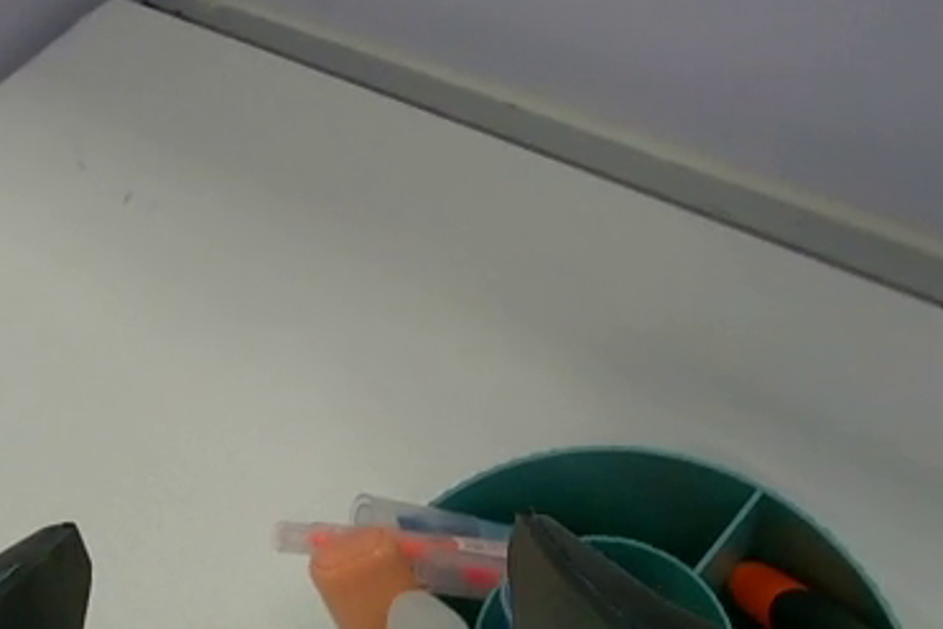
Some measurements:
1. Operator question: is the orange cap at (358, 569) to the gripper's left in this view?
no
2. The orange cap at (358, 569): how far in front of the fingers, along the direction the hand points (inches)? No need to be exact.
2
